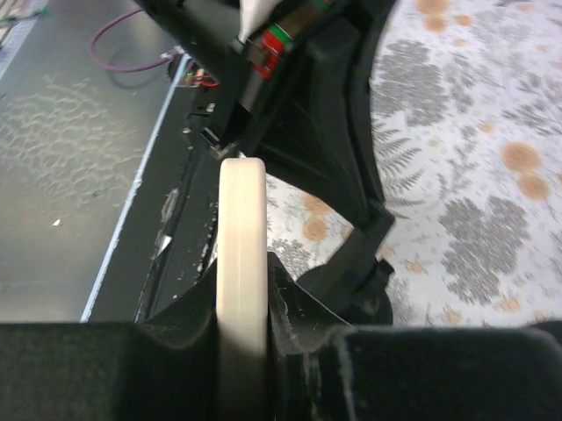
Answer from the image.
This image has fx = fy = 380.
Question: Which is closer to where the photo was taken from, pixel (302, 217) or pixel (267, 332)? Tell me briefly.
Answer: Pixel (267, 332).

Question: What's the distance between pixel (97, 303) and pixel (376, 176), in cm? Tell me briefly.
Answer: Somewhere around 38 centimeters.

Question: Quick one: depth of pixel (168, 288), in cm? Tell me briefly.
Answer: About 44 centimeters.

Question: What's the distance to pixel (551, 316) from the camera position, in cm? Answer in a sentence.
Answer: I'd estimate 39 centimeters.

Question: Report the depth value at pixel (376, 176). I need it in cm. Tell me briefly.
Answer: Estimated at 21 centimeters.

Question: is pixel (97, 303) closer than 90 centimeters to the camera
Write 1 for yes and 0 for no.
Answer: 1

